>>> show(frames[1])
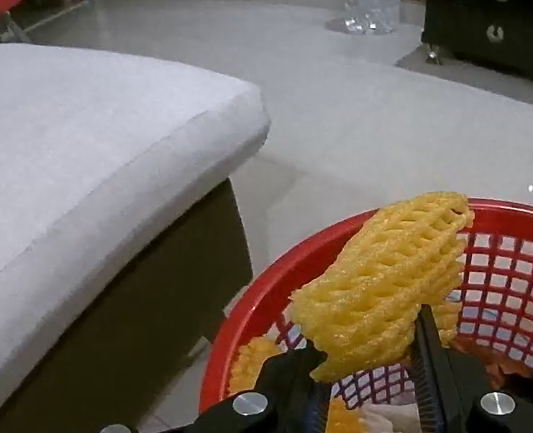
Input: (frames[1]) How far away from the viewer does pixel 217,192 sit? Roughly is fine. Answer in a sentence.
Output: It's roughly 48 cm from the lens.
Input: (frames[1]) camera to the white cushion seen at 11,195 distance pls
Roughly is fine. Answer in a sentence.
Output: That's 32 cm.
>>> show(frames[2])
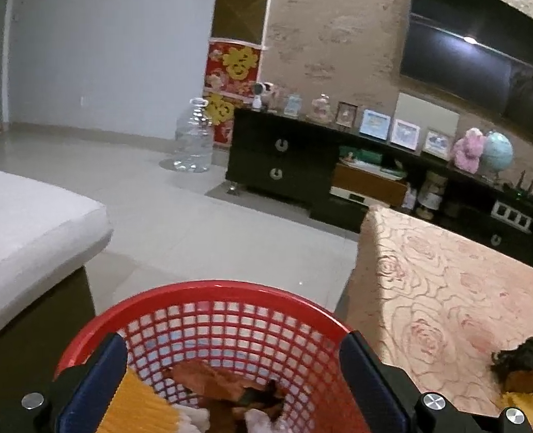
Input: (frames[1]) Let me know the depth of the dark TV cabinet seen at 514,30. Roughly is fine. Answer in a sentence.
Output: Its depth is about 113 cm.
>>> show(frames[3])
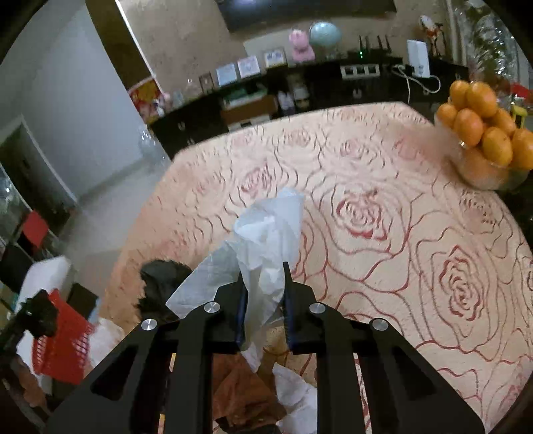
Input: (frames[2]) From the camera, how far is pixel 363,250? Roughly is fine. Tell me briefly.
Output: About 60 cm.
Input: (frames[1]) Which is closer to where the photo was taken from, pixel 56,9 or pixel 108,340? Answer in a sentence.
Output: Pixel 108,340 is closer to the camera.
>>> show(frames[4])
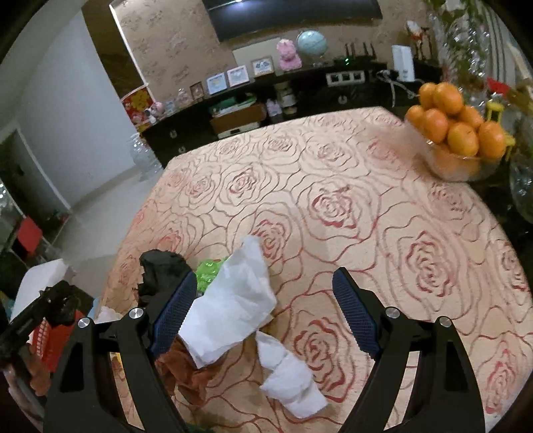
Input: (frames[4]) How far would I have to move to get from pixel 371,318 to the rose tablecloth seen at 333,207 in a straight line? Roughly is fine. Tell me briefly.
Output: Roughly 20 cm.
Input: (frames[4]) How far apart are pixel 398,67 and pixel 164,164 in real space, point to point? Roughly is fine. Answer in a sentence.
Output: They're about 178 cm apart.
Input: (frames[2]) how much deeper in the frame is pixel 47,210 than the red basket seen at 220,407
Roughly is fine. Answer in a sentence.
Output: Depth difference is 16 cm.
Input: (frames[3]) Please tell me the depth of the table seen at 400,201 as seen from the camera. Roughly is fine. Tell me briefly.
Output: Approximately 21 cm.
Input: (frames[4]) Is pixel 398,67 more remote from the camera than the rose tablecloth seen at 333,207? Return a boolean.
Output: True
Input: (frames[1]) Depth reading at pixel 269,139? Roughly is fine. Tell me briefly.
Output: Looks like 115 cm.
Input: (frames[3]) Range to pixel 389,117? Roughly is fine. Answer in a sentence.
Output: That's 34 cm.
